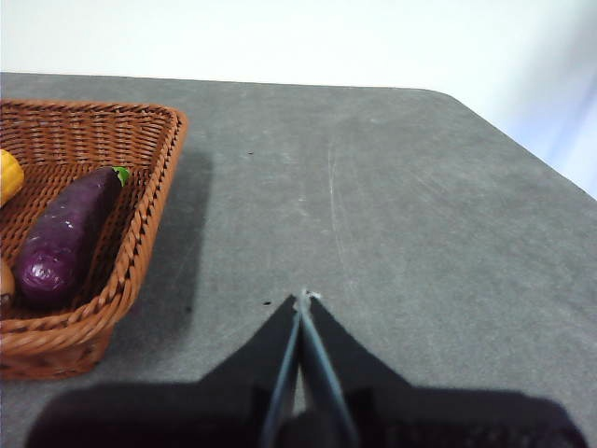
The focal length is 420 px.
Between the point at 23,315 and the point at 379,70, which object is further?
the point at 379,70

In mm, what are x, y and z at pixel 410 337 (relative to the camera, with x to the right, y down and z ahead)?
(70, 76, 280)

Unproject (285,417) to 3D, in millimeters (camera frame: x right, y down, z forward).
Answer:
(-5, 45, 97)

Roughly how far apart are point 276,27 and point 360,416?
2.290 feet

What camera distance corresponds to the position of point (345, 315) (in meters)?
0.291

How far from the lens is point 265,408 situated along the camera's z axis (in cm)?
6.8

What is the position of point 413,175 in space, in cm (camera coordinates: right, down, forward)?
(12.3, -5.5, 48.2)

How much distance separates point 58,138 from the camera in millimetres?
390

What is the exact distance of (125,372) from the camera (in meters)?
0.238

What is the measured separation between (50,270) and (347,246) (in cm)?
21.5

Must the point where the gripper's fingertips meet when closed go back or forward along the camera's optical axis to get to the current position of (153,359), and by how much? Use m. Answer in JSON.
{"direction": "forward", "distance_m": 0.113}

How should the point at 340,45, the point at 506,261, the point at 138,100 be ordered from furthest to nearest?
the point at 340,45 > the point at 138,100 > the point at 506,261

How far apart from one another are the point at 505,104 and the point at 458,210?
0.465m

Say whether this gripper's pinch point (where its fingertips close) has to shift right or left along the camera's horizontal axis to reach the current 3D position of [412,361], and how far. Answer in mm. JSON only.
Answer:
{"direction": "right", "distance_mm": 67}

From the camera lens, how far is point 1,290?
229mm

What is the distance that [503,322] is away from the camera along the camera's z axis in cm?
30.0

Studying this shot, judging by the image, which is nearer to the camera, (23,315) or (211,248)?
(23,315)

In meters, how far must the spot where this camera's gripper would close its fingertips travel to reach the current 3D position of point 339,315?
0.164

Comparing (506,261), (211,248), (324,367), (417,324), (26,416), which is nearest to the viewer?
(324,367)

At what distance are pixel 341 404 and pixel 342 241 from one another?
29.0 centimetres

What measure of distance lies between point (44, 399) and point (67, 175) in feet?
0.757

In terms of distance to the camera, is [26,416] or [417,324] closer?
[26,416]

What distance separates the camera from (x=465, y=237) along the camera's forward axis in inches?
15.22

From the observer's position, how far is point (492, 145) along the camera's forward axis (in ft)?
1.908

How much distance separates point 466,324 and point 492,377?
0.042 meters

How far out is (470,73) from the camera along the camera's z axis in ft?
2.446

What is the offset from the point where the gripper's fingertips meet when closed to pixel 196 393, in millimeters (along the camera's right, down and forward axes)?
(-14, -3, -78)
